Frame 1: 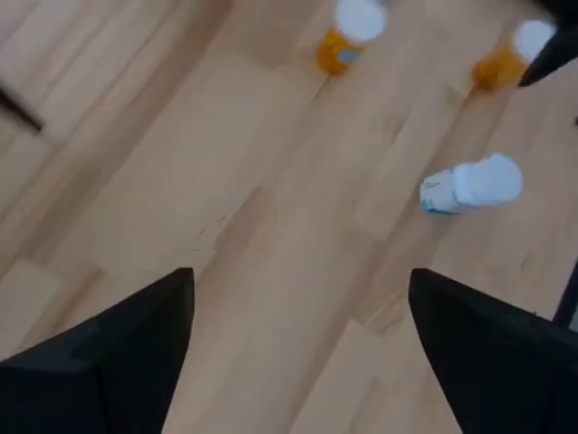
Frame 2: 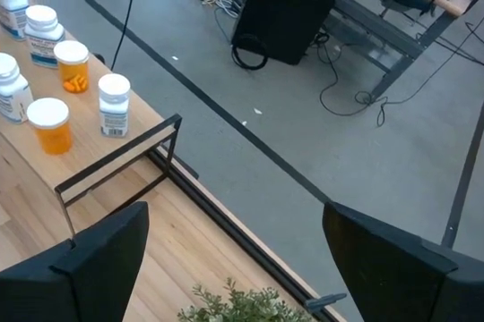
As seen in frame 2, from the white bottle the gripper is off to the right.
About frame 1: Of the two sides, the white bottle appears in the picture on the right.
